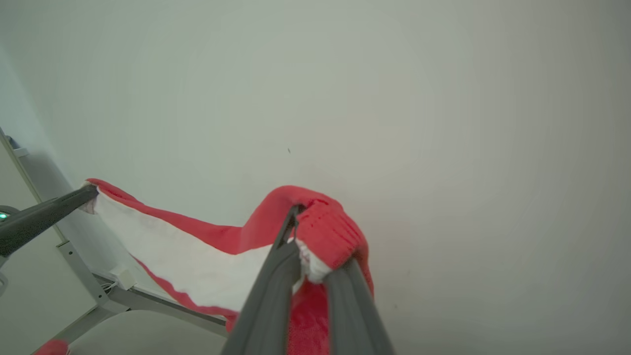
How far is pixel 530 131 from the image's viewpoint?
0.27 m

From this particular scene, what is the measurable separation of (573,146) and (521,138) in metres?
0.05

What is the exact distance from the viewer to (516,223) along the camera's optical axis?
32.3 cm

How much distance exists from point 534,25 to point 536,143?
0.410 ft

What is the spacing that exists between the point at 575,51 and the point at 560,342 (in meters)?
0.43

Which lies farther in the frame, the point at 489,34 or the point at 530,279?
the point at 530,279

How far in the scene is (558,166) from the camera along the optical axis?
0.28 m

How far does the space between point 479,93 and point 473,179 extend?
4.22 inches

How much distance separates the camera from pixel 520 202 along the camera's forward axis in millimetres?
310

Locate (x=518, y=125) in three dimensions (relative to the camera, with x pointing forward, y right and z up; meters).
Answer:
(0.276, 0.236, 0.082)

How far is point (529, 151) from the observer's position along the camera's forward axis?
0.28 metres

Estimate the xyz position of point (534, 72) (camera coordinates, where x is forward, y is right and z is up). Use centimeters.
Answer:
(25.2, 23.5, 13.4)

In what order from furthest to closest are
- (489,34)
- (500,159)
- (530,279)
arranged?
(530,279) > (500,159) > (489,34)

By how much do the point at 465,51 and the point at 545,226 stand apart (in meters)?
0.25

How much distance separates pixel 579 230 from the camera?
29.1 centimetres

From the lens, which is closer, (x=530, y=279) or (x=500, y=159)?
(x=500, y=159)

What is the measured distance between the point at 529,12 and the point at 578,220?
9.80 inches

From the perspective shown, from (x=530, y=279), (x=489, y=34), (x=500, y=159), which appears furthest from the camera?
(x=530, y=279)

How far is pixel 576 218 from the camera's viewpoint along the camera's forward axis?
0.943 ft

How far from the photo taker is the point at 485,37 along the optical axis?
0.26 meters

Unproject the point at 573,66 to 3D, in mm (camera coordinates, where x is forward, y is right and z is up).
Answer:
(234, 264, 133)

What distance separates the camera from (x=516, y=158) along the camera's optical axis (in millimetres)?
290
